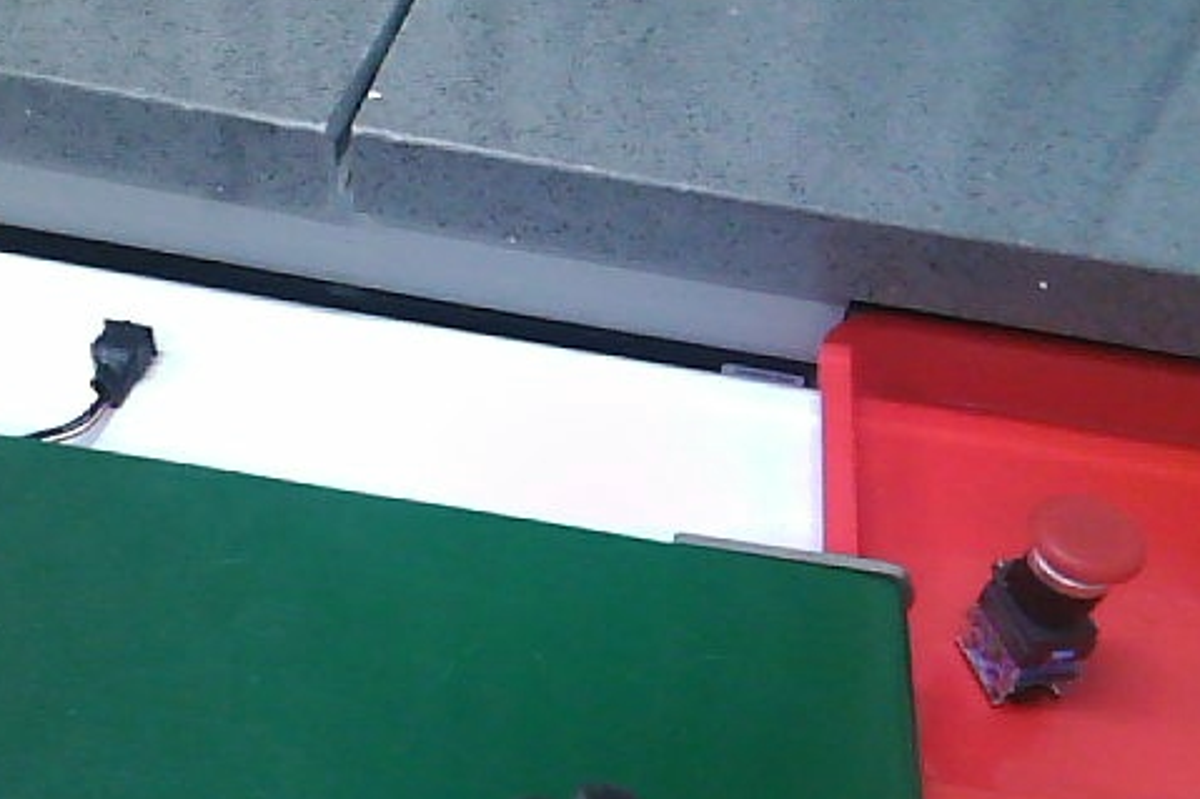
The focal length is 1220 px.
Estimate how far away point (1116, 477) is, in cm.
52.4
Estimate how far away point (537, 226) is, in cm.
50.2
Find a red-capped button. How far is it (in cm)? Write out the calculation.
Pixel: (1086, 552)
Opposite edges: (1033, 546), (1143, 546)
Apparent size = 1143 − 1033 = 110 px
Physical size ≈ 3.4 cm
Distance from the camera = focal length × physical size ÷ apparent size = 1220 × 3.4 ÷ 110 = 37.7 cm
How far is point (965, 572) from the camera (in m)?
0.479
